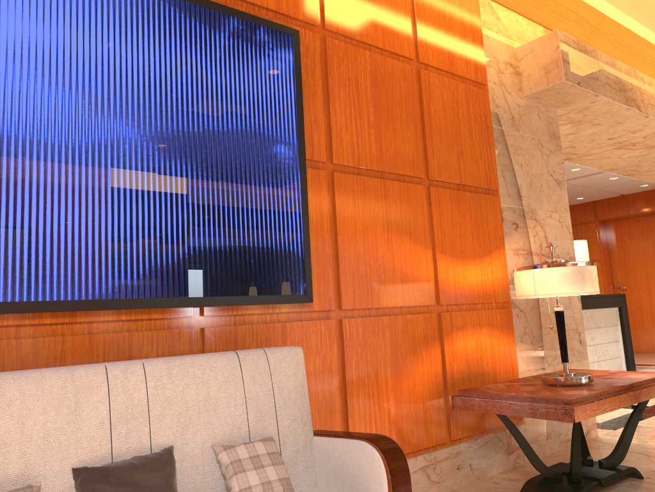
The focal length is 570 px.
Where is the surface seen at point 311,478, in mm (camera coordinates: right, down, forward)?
(-64, 1043, 2323)

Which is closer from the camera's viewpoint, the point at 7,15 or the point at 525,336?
the point at 7,15

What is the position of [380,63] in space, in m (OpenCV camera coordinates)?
(0.33, -0.99, 3.51)

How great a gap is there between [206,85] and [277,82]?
416 mm

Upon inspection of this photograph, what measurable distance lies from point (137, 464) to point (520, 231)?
10.7 ft

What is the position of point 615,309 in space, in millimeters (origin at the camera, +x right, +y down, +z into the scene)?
(4235, 1262, 8348)

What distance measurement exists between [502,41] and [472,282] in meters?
2.06

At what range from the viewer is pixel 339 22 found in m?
3.34

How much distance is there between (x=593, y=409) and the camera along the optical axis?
2.76 meters

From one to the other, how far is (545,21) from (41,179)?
449 cm

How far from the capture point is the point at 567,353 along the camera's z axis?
10.5 ft

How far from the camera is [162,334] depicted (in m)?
2.37

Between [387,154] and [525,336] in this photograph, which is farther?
[525,336]

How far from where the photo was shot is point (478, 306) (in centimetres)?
377

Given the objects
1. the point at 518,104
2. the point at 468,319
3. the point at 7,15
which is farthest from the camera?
the point at 518,104

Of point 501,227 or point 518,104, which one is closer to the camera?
point 501,227

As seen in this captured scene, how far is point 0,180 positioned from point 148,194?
1.79 ft

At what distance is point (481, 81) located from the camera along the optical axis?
13.7ft

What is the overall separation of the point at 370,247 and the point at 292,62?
3.59 ft

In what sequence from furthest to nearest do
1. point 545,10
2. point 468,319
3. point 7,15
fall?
point 545,10
point 468,319
point 7,15

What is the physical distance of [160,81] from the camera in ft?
8.19

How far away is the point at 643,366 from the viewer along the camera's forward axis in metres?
9.04

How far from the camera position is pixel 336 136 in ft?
10.4
